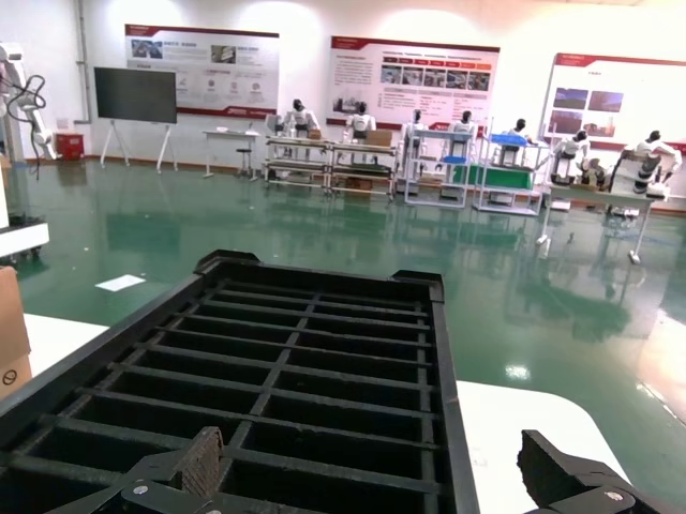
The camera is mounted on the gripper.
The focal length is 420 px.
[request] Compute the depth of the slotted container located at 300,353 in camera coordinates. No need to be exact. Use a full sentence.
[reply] From the lens, the slotted container located at 300,353 is about 0.4 m away.
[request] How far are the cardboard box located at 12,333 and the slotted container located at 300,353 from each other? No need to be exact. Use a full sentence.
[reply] The 3D distance between the cardboard box located at 12,333 and the slotted container located at 300,353 comes to 0.4 m.
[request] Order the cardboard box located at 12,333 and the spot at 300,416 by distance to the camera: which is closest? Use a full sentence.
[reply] Between the spot at 300,416 and the cardboard box located at 12,333, the nearer to the camera turns out to be the spot at 300,416.
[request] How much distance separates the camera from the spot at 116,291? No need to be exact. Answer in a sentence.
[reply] The camera's distance to the spot at 116,291 comes out to 2.5 m.
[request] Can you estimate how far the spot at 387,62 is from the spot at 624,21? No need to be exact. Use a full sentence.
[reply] From the spot at 624,21 to the spot at 387,62 it is 3.3 m.
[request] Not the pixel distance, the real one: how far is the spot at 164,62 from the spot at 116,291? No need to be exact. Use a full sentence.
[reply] A straight line from the spot at 164,62 to the spot at 116,291 would be 5.2 m long.
